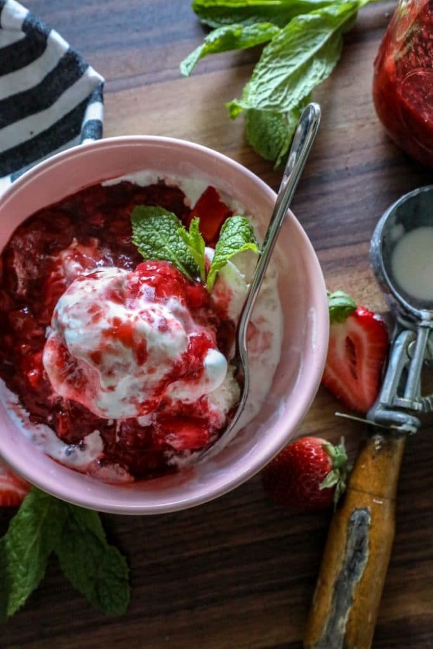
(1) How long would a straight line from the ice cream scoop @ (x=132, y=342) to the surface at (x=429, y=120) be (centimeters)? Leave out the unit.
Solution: 15.8
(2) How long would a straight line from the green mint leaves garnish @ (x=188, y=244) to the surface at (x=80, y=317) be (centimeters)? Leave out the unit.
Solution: 5.3
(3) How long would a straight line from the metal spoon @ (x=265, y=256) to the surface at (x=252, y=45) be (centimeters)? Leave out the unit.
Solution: 11.8
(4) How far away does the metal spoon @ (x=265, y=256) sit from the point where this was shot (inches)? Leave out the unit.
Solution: 16.4
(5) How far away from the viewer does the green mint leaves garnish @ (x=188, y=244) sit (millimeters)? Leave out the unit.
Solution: 424
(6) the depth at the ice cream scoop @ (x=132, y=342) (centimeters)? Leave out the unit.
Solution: 39.9
